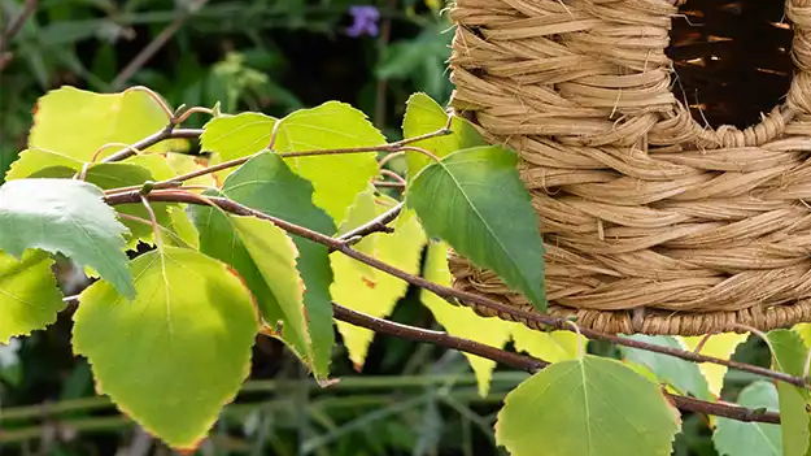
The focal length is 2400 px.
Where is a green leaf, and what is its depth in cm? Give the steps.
Position in the image: (310, 253)
Opposite edges: (262, 153), (326, 374)
Size in the image = sqrt((326 - 262)^2 + (374 - 153)^2) = 230 px
Actual size: about 6.0 cm
Distance from the camera = focal length * actual size / size in the image = 2400 * 6.0 / 230 = 62.6 cm
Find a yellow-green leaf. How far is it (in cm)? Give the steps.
Position in the image: (169, 342)
Opposite edges: (166, 441), (171, 246)
Size in the image = sqrt((171 - 166)^2 + (441 - 246)^2) = 195 px
Actual size: about 4.9 cm
Distance from the camera = focal length * actual size / size in the image = 2400 * 4.9 / 195 = 60.3 cm
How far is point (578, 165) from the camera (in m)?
0.713
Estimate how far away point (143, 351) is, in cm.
60.1
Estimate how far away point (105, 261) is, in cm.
56.5
